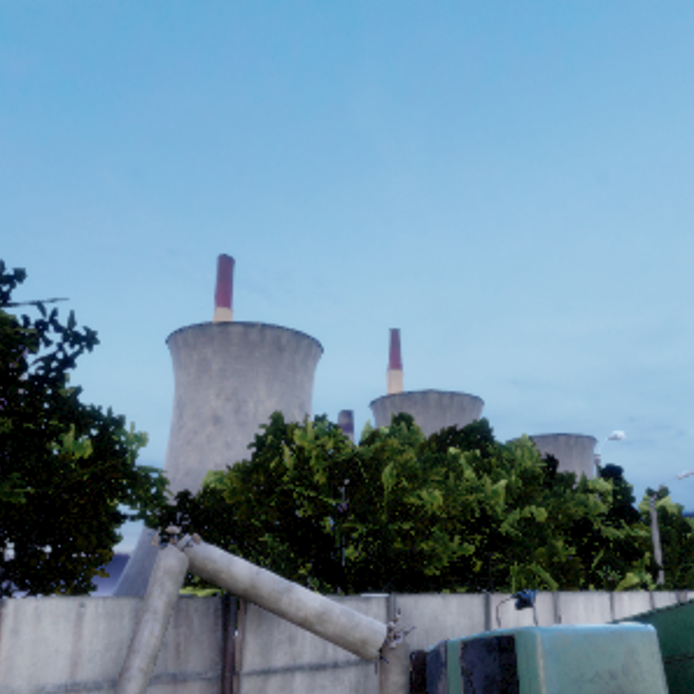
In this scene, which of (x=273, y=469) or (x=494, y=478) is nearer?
(x=273, y=469)

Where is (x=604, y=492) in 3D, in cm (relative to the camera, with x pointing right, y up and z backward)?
(886, -511, -2426)

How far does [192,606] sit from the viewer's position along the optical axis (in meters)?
9.22

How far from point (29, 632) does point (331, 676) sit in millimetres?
4292

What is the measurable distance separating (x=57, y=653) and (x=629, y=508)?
68.6 feet

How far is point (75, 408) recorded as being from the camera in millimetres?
12428

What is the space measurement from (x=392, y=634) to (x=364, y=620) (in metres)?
0.43

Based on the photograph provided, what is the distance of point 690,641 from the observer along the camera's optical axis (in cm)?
873

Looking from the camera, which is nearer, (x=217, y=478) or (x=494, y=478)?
(x=217, y=478)

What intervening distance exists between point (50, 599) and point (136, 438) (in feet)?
27.2

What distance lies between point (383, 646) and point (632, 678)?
319 centimetres

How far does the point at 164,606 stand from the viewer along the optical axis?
28.3 feet

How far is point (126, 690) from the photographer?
26.4ft

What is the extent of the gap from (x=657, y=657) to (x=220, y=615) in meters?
5.42

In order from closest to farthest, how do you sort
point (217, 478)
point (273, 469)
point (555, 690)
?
point (555, 690)
point (273, 469)
point (217, 478)

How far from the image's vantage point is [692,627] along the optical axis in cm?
873

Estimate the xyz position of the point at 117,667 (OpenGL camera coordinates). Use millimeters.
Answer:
(-2496, -3630, -8387)

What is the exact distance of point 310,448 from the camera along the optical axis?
14.6 metres

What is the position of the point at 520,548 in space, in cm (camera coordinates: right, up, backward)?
(435, -507, -1765)

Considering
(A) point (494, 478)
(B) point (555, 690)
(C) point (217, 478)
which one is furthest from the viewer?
(A) point (494, 478)

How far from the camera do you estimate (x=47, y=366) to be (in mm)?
11032

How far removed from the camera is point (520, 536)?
17.8m
